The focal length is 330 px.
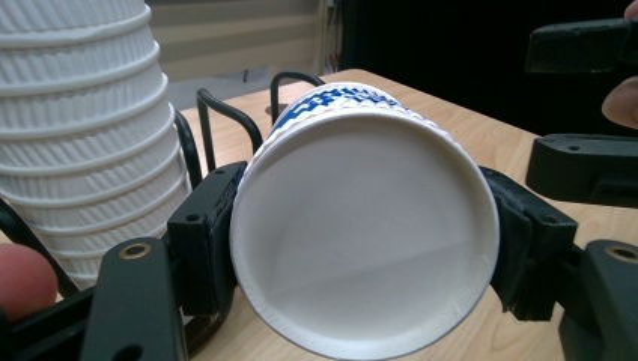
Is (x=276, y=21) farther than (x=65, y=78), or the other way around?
(x=276, y=21)

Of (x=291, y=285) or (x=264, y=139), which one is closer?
(x=291, y=285)

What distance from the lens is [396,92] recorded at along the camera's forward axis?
583 millimetres

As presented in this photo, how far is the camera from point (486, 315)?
230mm

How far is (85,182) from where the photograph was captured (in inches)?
5.07

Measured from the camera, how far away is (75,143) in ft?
0.394

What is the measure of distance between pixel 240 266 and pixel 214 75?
1.673 metres

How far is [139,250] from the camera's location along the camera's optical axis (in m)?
0.069

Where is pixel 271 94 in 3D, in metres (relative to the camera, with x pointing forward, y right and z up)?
(0.266, -0.039, 0.071)

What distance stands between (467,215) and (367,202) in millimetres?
22

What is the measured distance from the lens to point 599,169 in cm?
10.5

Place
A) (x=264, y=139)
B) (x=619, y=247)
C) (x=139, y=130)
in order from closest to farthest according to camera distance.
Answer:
(x=619, y=247)
(x=139, y=130)
(x=264, y=139)

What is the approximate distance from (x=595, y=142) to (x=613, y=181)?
0.015 m

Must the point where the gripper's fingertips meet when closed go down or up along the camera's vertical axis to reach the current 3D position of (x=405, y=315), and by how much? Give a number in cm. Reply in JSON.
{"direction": "down", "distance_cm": 2.4}

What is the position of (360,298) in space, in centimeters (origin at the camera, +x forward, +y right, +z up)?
(7.5, 1.0, -2.7)

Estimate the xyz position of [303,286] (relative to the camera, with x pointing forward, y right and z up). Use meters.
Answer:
(0.076, -0.004, -0.024)

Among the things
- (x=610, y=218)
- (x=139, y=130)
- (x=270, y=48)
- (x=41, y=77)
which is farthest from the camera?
(x=270, y=48)

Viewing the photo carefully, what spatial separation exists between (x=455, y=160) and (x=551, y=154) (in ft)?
0.223

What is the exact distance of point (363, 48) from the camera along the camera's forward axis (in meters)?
1.524

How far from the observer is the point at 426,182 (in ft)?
0.222

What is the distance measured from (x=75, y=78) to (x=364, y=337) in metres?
0.122

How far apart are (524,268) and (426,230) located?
0.022 m

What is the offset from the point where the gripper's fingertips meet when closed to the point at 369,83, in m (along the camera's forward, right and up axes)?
(0.505, 0.086, 0.192)

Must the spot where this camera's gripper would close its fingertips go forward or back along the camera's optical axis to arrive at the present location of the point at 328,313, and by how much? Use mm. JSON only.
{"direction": "back", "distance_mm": 37}

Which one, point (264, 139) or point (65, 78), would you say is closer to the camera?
point (65, 78)

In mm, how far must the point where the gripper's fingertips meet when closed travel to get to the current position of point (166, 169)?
94

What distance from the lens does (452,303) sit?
74 millimetres
